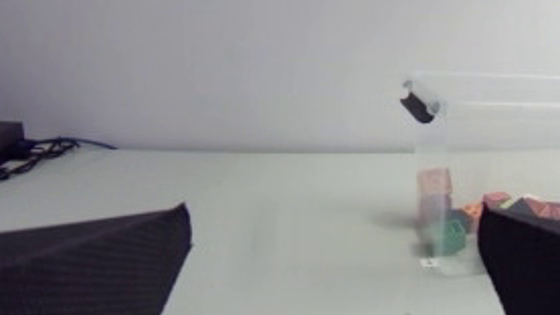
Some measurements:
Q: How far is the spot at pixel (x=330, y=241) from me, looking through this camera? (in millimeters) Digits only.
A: 504
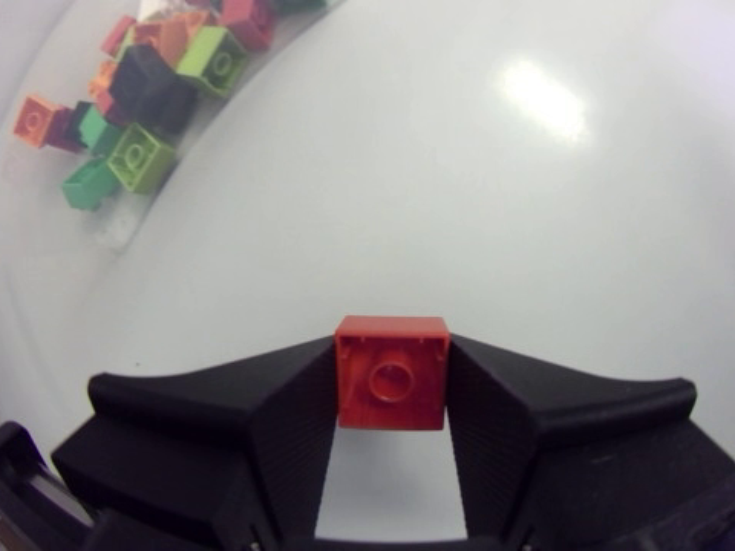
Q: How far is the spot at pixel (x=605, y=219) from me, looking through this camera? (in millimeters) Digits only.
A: 143
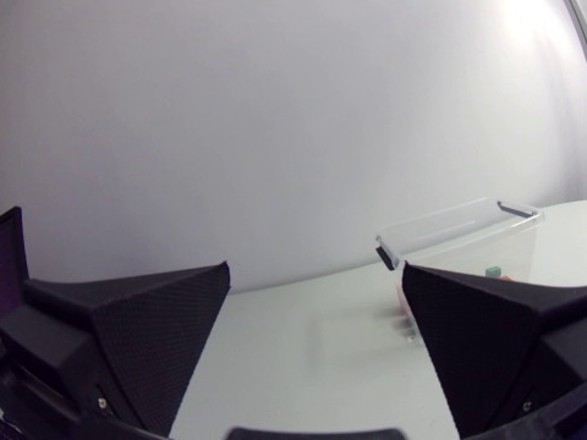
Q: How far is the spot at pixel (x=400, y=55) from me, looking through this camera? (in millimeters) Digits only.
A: 670
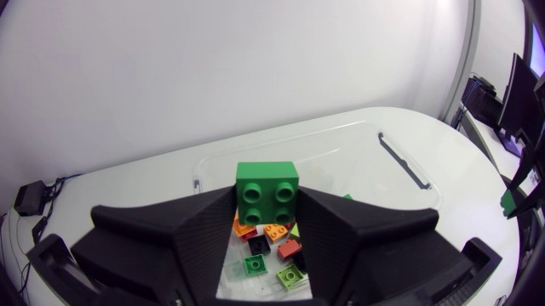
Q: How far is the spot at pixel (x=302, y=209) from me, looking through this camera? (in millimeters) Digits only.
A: 86
